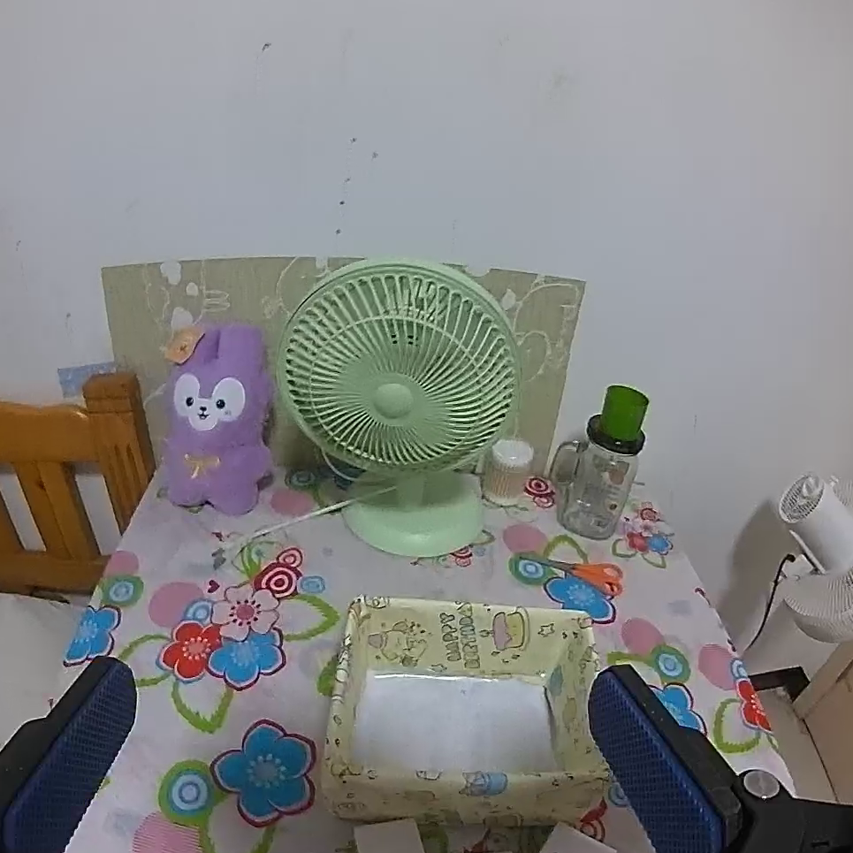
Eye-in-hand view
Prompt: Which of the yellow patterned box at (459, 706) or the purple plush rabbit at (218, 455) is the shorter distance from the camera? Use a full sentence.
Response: The yellow patterned box at (459, 706) and the purple plush rabbit at (218, 455) differ in depth, and the closer of them is the yellow patterned box.

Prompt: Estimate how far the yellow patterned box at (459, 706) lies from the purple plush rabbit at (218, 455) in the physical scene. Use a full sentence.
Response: Going straight from the purple plush rabbit at (218, 455) to the yellow patterned box at (459, 706) covers 38.2 cm.

